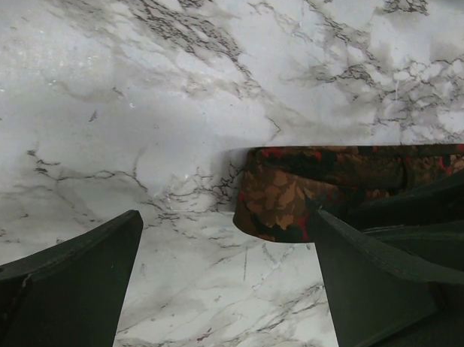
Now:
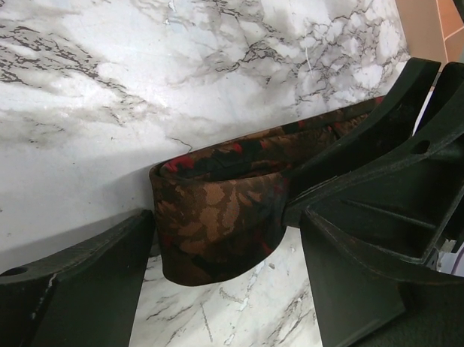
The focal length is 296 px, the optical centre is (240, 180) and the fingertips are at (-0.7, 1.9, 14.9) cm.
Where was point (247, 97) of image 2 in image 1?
[333, 105]
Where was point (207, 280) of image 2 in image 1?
[255, 233]
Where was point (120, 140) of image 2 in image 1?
[235, 107]
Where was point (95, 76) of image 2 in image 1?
[235, 61]
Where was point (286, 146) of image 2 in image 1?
[356, 164]
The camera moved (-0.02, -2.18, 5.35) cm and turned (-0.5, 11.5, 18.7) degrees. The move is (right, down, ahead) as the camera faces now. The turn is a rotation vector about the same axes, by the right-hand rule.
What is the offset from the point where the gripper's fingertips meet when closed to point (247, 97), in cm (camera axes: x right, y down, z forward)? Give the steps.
Same point in image 1: (333, 105)
Lens distortion: small
With the camera's turn undone = (333, 105) rotated by (0.5, -11.5, -18.7) degrees = (244, 89)
Shift in y = 89 - 97 = -8 px, too small to triangulate
Depth by eye ~ 19.9 cm
Right of the camera = (x - centre x) * depth / focal length = (247 - 240) * 19.9 / 296 = 0.5 cm
Down from the camera = (y - centre y) * depth / focal length = (97 - 180) * 19.9 / 296 = -5.6 cm
From the fingertips = (right, down, depth) - fingertips = (0.5, -5.6, 19.9) - (-0.7, 1.9, 14.9) = (1.2, -7.5, 5.0) cm
Between the fingers? no
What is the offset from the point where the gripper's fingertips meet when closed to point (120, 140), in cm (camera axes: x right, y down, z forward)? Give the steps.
Same point in image 1: (235, 107)
Lens distortion: small
With the camera's turn undone = (235, 107) rotated by (0.5, -11.5, -18.7) degrees = (151, 117)
Shift in x = 151 - 120 = 31 px
Pixels from centre = 151 - 240 = -89 px
Depth = (focal length * move right - pixels from centre * move ahead) / shift = (296 * (-0.02) - (-89) * 5.35) / 31 = (-5.92 - (-476.15)) / 31 = 470.23 / 31 = 15.2 cm
Right of the camera = (x - centre x) * depth / focal length = (120 - 240) * 15.2 / 296 = -6.2 cm
Down from the camera = (y - centre y) * depth / focal length = (140 - 180) * 15.2 / 296 = -2.1 cm
From the fingertips = (right, down, depth) - fingertips = (-6.2, -2.1, 15.2) - (-0.7, 1.9, 14.9) = (-5.5, -4.0, 0.3) cm
Between the fingers? no
